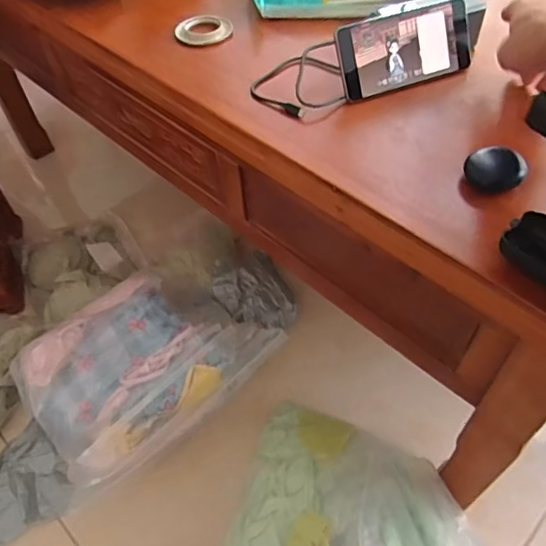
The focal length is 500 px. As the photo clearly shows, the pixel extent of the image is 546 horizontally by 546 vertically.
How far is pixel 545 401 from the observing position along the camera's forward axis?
0.451 m

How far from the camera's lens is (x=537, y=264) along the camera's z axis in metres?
0.398

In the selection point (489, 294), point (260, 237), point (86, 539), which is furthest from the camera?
point (86, 539)

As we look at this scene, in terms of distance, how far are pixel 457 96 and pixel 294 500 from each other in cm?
54.8

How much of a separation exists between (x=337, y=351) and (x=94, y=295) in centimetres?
50.7

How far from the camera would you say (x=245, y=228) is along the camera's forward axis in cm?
72.9

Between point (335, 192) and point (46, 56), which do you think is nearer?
point (335, 192)

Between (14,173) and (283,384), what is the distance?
1.445m

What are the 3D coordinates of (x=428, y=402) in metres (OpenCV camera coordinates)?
(0.276, 0.231, 0.878)

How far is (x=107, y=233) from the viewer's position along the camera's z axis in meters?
1.208

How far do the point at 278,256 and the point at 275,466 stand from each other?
0.315 m

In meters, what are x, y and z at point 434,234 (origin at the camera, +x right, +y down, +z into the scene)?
(0.142, -0.034, 0.442)

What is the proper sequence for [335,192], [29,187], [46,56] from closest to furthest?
[335,192] → [46,56] → [29,187]

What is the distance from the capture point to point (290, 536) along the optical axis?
645mm

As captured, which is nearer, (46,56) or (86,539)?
(86,539)

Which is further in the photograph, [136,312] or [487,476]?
[136,312]

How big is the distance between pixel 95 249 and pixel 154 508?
1.887ft

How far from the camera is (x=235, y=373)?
32.88 inches

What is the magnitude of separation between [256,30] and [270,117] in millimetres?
220

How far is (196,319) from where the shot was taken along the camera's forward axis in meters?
0.865

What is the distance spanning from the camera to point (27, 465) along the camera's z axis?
2.813ft

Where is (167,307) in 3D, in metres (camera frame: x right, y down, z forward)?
(-0.180, 0.060, 0.863)

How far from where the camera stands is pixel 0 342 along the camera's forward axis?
929 mm
